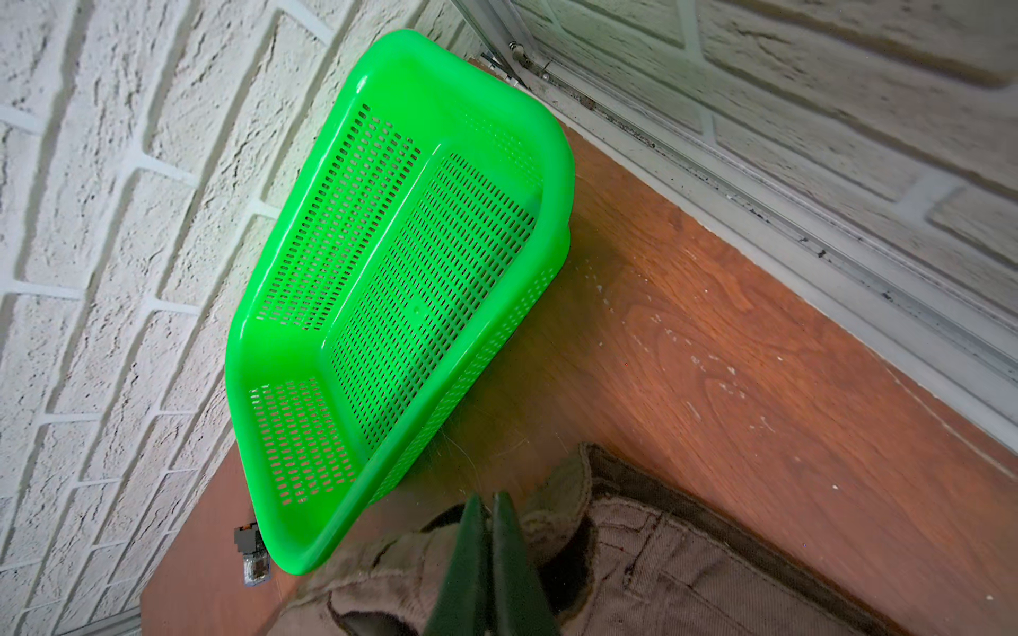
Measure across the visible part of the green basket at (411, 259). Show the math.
Real span ≈ 37.4 cm
Edges: (258, 522), (504, 83)
Span in the image = √((504 − 258)² + (522 − 83)²) = 503 px
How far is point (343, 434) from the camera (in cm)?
39.6
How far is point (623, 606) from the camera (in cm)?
21.2
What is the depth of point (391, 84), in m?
0.311
